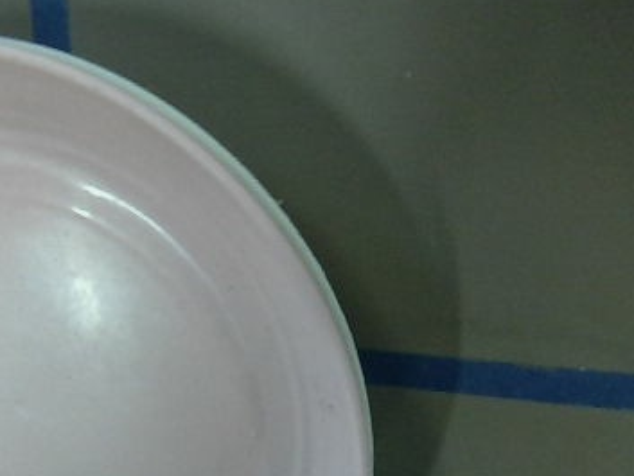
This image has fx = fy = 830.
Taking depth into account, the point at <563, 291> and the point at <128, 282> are 11.0 centimeters apart.
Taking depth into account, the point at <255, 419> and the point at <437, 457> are 5.0 centimeters apart.
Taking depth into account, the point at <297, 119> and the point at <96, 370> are 9.0 centimeters apart.
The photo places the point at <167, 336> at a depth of 22.2 centimeters.
